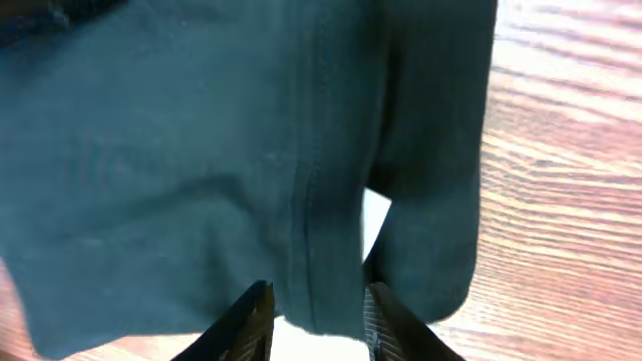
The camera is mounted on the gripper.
- Is the target, the cloth at (181,150), left or right of where the fingers are?
- Left.
- Robot, how far forward along the gripper's pointing direction is the cloth at (181,150) from your fingertips?
- 83mm.
